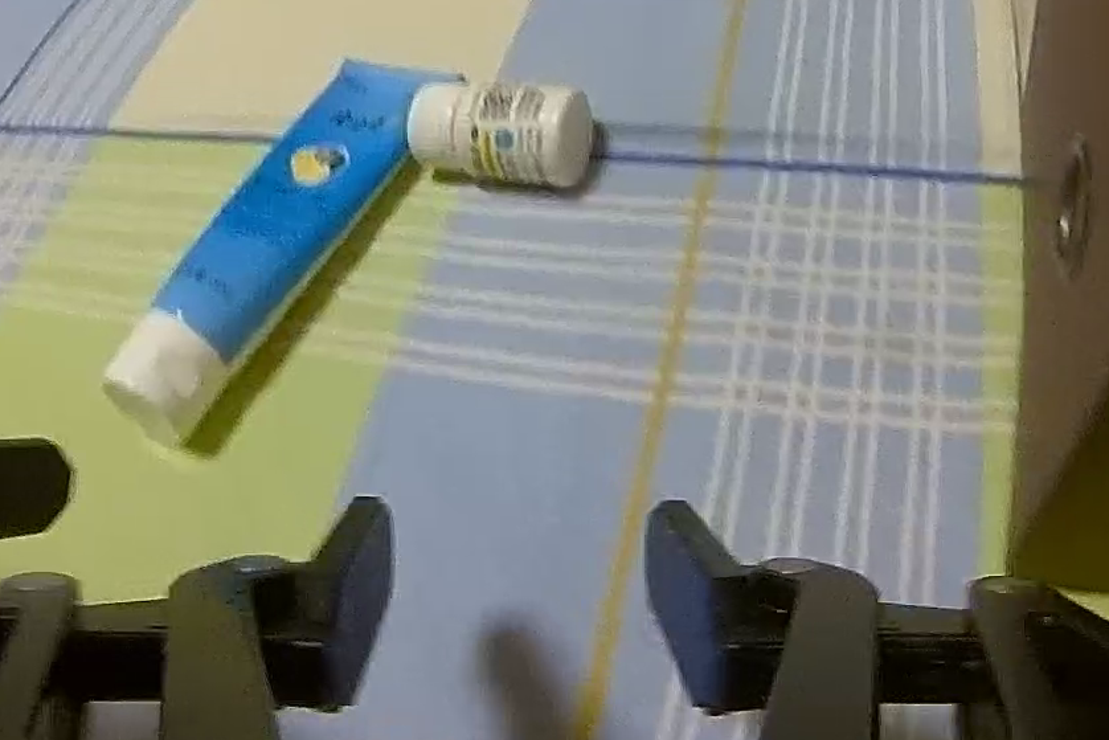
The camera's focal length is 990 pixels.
Question: what depth is the small white pill bottle at
Answer: About 26.0 centimeters

Question: the small white pill bottle, width
Answer: About 2.7 centimeters

Question: Before I go further, how long is the small white pill bottle?
Answer: About 5.2 centimeters

Question: Give me the direct distance from the small white pill bottle at (506, 131) to the blue hand cream tube at (241, 274).
Answer: About 7.9 centimeters

